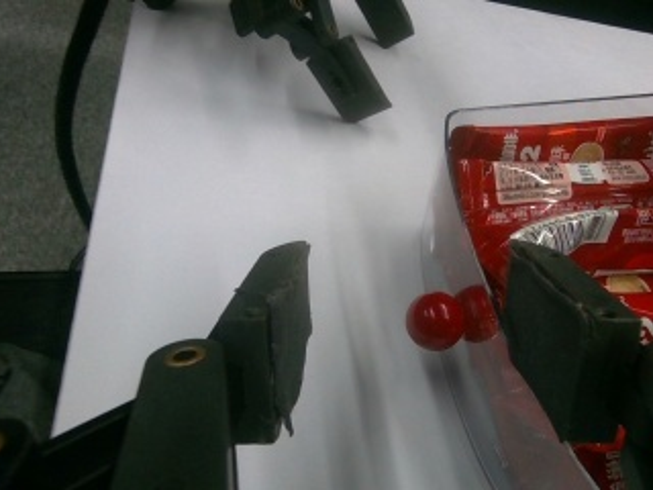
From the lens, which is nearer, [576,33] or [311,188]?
[311,188]

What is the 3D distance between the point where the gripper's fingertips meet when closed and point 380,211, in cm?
7.2

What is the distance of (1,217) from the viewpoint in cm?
83.5

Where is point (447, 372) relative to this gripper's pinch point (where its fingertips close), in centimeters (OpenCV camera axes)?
(2.0, 3.2, 2.8)

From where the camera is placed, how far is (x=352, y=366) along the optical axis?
137 mm

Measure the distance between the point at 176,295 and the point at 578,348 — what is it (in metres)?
0.114

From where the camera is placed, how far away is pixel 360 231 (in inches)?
6.71

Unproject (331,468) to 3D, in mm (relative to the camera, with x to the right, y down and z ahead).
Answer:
(2, 60, 119)

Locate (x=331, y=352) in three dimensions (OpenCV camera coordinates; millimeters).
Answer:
(2, 34, 139)

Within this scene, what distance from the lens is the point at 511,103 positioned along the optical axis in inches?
9.87

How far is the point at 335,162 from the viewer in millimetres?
190

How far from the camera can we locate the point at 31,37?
1.126 metres

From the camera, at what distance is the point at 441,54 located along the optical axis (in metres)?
0.268

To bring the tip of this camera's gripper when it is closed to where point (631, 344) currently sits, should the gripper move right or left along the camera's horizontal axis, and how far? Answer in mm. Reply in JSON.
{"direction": "right", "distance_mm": 27}

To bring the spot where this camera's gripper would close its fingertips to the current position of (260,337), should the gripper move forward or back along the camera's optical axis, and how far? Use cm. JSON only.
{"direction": "back", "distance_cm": 3.9}

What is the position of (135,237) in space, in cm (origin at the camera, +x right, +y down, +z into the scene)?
(-6.2, -0.2, 15.1)

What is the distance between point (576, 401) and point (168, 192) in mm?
144

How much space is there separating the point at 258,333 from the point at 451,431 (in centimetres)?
8.6

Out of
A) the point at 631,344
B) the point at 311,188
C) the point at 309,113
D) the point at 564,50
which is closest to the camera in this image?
the point at 631,344

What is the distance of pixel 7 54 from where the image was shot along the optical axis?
107.7 cm

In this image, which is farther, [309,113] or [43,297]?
[43,297]

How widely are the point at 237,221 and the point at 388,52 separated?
15.7 cm

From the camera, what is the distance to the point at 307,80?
22.0 cm

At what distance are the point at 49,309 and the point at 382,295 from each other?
0.258m

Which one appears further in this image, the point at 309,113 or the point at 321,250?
the point at 309,113

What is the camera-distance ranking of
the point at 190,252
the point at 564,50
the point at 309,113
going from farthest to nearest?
the point at 564,50
the point at 309,113
the point at 190,252
